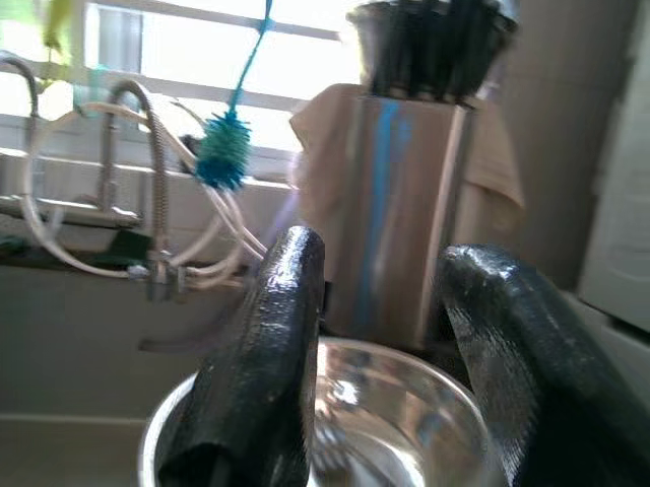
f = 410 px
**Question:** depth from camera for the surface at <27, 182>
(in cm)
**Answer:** 50.6 cm

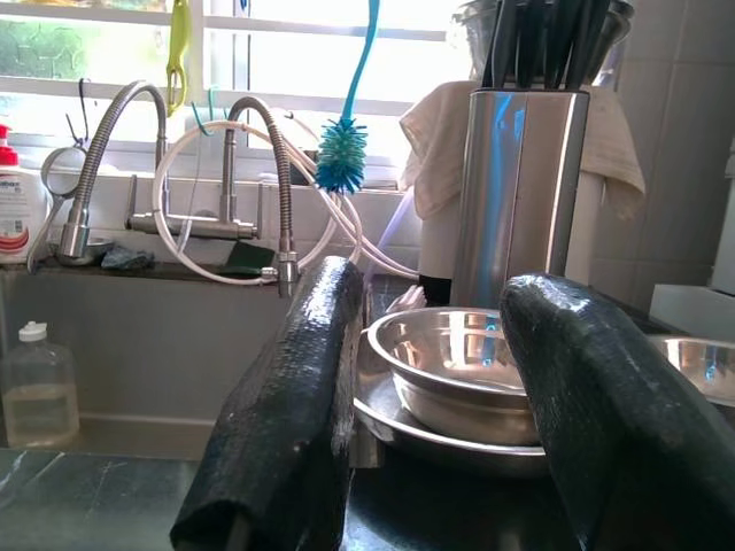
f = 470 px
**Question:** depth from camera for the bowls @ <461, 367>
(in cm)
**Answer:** 31.3 cm

